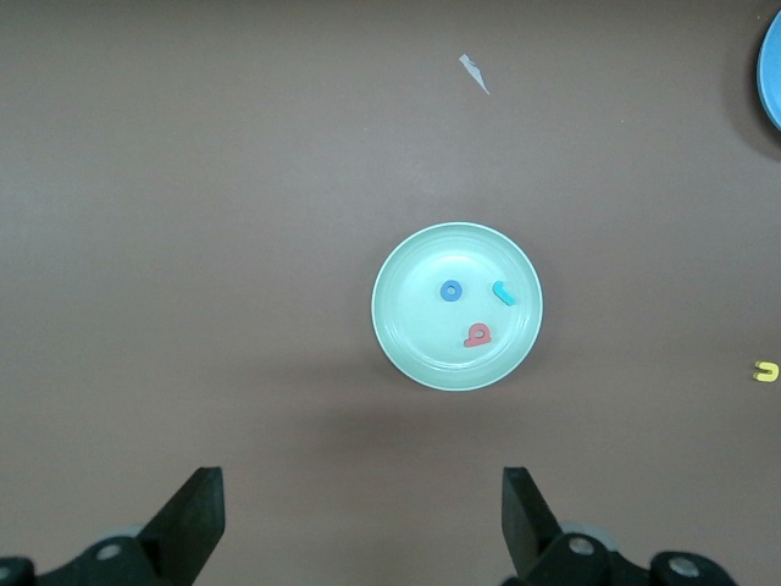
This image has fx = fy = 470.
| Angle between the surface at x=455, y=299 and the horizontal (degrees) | 4° |
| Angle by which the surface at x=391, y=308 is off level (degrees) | 25° |
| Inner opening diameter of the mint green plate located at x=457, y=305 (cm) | 18.5 cm |
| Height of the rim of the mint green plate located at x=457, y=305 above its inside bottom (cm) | 2.0 cm |
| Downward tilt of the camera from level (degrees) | 85° |
